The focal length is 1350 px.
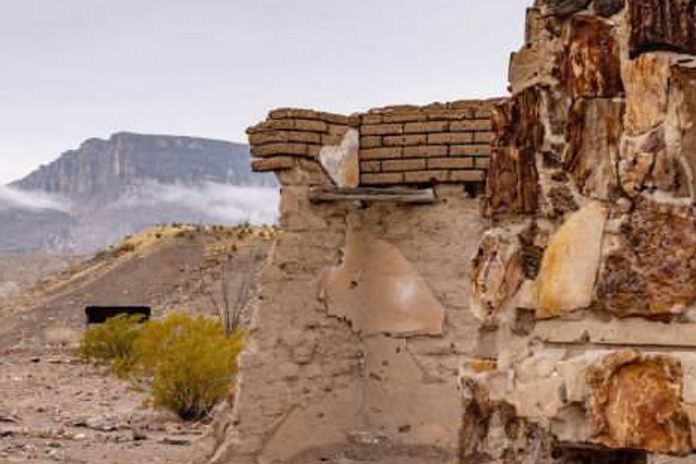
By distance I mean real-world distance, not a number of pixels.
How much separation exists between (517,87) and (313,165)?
4.99 meters

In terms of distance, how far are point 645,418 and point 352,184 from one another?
6185 mm

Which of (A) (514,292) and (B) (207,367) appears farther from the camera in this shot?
(B) (207,367)

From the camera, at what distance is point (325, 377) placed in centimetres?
1095

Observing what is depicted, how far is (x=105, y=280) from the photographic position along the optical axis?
151ft

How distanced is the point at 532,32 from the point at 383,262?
538 cm

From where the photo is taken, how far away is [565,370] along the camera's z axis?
5.35 metres

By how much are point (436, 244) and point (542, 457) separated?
18.6 feet

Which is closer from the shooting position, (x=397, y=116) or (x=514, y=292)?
(x=514, y=292)

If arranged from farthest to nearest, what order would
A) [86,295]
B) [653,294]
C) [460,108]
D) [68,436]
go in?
1. [86,295]
2. [68,436]
3. [460,108]
4. [653,294]

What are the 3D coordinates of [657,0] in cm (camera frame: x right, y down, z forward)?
(125, -93, 546)

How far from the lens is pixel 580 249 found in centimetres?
548

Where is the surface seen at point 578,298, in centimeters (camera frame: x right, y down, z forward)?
(93, 27, 544)

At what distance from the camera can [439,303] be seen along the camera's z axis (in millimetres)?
11012

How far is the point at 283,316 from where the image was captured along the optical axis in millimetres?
10563

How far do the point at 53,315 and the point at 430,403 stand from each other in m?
32.4

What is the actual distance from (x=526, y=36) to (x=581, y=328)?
1390mm

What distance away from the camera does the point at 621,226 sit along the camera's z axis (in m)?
5.37

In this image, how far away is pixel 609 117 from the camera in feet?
18.1

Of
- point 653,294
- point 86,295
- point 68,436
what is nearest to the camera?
point 653,294

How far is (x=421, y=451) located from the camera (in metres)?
11.0

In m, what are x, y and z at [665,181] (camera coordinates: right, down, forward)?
(1.25, -0.20, 5.34)

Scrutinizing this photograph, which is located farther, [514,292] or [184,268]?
[184,268]
